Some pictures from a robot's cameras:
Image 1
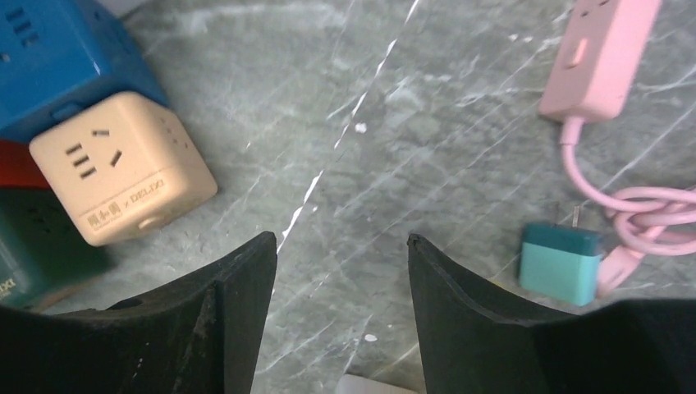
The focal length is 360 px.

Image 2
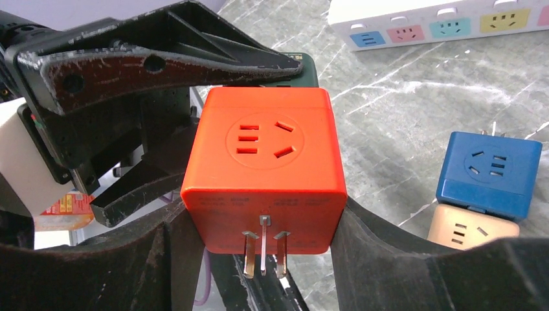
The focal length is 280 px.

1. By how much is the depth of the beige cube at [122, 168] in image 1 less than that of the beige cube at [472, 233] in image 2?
2.1 inches
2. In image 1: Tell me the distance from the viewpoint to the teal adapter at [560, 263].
8.7 inches
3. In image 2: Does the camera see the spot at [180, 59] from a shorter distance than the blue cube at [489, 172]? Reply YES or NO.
YES
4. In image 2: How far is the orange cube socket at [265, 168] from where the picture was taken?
4.0 inches
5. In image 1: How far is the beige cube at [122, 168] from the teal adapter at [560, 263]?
9.8 inches
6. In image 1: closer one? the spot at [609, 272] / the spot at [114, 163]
The spot at [114, 163]
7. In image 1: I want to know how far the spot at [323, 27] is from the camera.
9.0 inches
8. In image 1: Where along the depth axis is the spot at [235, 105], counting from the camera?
8.9 inches
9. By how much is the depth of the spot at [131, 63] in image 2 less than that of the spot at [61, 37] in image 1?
1.4 inches
